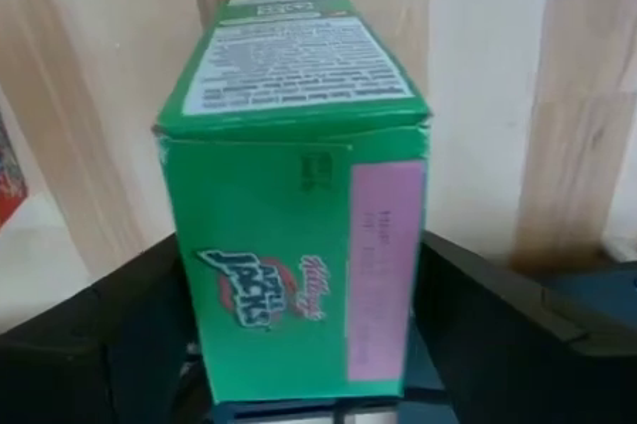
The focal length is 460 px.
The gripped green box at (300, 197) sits four centimetres from the gripper's fingertips.
